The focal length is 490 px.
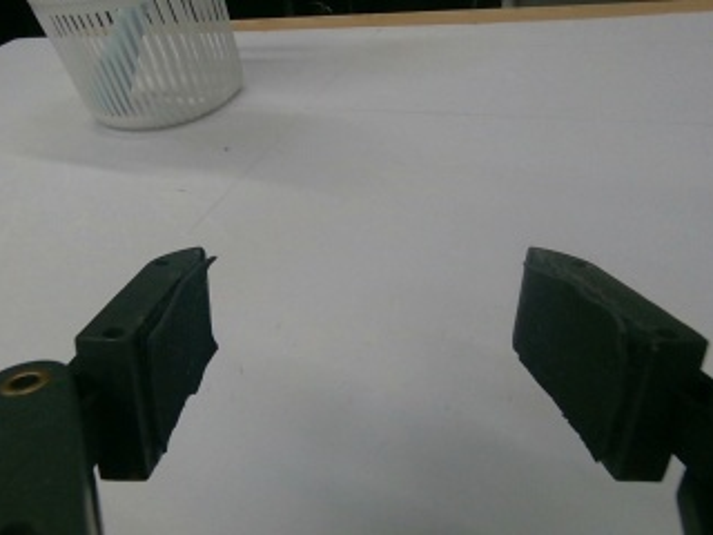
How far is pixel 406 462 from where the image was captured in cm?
14.4

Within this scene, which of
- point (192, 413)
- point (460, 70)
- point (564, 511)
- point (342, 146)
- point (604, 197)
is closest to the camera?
point (564, 511)

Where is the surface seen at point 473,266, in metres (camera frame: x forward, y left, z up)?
(0.199, -0.047, 0.000)

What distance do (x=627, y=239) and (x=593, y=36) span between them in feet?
0.706

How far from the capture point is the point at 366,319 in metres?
0.186

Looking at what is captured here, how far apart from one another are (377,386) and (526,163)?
5.72 inches

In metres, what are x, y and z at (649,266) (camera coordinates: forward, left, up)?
(0.188, -0.109, 0.000)

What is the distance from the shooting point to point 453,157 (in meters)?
0.258

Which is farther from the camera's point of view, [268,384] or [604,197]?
[604,197]

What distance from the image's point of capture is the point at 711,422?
0.067 metres

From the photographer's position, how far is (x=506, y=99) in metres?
0.297

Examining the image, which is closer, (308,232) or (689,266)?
(689,266)

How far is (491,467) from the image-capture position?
14.1 centimetres

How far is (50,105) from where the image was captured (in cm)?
40.3

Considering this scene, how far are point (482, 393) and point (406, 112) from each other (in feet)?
0.651

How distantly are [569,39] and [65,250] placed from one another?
354 mm

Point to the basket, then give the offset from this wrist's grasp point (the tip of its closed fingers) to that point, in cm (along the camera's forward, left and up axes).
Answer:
(143, 67), offset (18.9, 13.8, 13.7)

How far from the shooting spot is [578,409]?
86 mm
